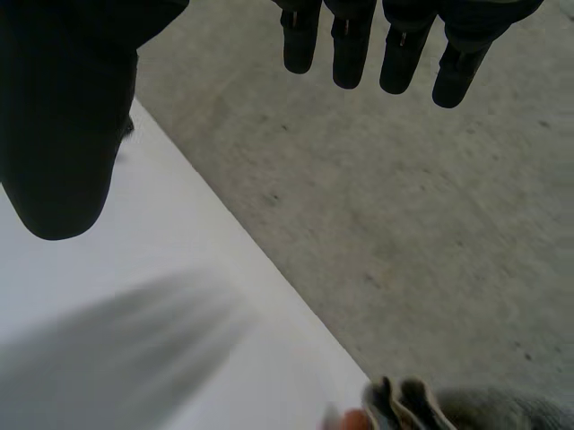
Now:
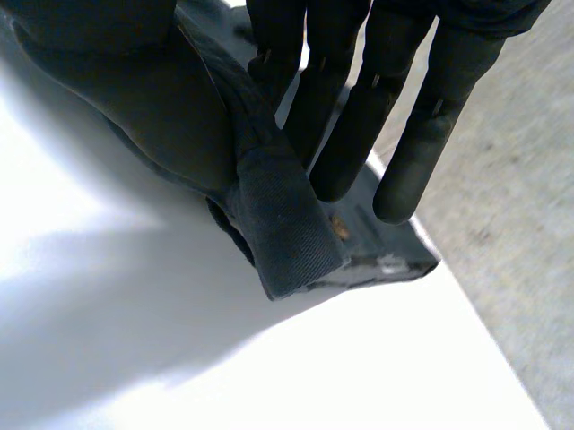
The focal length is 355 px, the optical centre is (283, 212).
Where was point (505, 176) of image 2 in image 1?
[280, 142]
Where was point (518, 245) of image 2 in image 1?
[299, 201]
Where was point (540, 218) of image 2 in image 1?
[310, 174]
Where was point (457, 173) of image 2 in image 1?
[243, 145]
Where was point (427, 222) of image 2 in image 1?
[226, 194]
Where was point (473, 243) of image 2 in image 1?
[266, 205]
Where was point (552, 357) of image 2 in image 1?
[336, 289]
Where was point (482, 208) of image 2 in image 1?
[267, 173]
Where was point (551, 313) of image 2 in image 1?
[330, 252]
